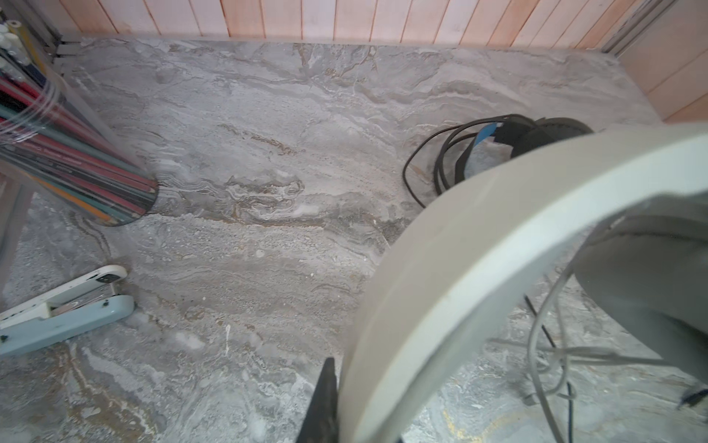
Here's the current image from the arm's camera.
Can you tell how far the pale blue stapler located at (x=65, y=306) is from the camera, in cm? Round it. 25 cm
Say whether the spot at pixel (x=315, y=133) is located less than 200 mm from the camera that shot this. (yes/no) no
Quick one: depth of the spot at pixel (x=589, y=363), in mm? 320 mm
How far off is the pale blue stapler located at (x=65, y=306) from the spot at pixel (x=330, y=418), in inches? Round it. 13 in
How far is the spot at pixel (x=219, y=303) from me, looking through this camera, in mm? 288 mm
